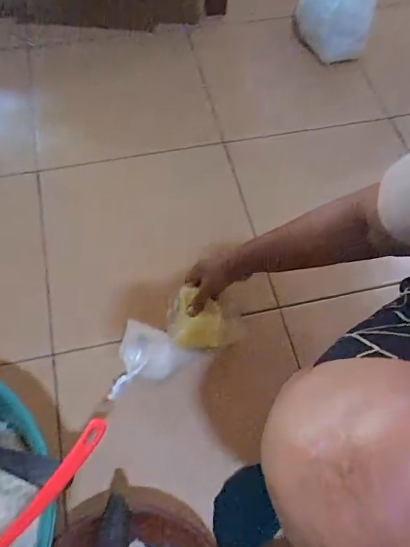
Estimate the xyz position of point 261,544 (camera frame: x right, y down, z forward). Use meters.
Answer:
(0.075, 0.362, 0.618)

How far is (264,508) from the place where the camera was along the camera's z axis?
0.643 m

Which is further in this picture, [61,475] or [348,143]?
[348,143]

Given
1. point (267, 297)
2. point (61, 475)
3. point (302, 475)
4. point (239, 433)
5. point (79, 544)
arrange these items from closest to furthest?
1. point (302, 475)
2. point (61, 475)
3. point (79, 544)
4. point (239, 433)
5. point (267, 297)

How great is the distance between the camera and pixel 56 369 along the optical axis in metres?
0.739

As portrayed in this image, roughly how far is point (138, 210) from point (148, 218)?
3.6 cm

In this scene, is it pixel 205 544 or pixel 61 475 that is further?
pixel 205 544

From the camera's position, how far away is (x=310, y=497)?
256 millimetres

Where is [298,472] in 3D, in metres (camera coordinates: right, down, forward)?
(0.054, 0.115, 0.267)

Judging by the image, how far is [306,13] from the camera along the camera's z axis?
1006 millimetres

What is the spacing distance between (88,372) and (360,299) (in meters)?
0.480

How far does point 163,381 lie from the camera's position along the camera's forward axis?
28.41 inches

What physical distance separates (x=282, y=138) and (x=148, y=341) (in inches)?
21.58

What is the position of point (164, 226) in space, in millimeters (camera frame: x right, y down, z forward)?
(-100, -115, 1107)

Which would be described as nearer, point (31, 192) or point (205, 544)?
point (205, 544)

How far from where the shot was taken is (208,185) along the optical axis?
104.2 cm

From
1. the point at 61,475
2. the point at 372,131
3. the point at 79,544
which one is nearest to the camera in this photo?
the point at 61,475

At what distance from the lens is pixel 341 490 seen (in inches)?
9.80

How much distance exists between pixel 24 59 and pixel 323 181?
2.728 feet

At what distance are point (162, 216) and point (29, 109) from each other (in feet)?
1.282

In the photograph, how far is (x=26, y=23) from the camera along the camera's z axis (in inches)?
41.50

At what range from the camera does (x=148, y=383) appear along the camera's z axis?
0.717 metres

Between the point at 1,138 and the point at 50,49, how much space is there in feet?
0.976
